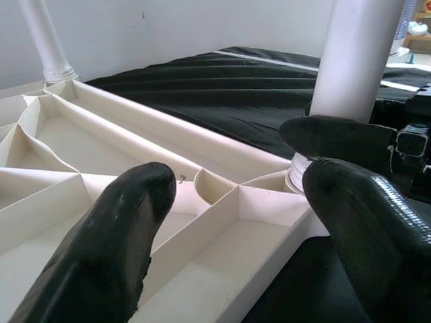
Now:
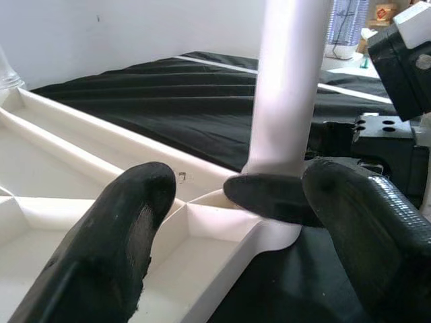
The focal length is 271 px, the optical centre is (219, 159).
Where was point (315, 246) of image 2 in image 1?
hidden
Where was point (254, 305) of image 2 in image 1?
[306, 289]
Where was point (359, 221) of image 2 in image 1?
on the gripper
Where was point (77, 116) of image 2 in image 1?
[128, 104]
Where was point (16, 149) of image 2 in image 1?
[74, 134]
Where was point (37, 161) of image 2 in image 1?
[93, 144]
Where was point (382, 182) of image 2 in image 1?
on the gripper
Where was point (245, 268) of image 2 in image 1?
[296, 252]
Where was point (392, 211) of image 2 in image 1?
on the gripper
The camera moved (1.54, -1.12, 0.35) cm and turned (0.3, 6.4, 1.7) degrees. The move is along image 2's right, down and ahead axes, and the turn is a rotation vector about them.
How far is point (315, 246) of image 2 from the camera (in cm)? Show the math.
In image 1: hidden, so can't triangulate
Depth ≈ 20.0 cm
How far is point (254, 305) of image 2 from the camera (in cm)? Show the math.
In image 1: (306, 289)
Lens distortion: small
Without the rotation = (306, 289) rotated by (-0.3, -6.4, -1.7) degrees = (277, 285)
Parallax in x = 277 - 254 = 23 px
Pixels from centre = 277 - 219 = 58 px
Depth = (focal length × move right - pixels from centre × move ahead) / parallax = (271 × 1.54 - 58 × 0.35) / 23 = (417.34 - 20.3) / 23 = 397.04 / 23 = 17.3 cm
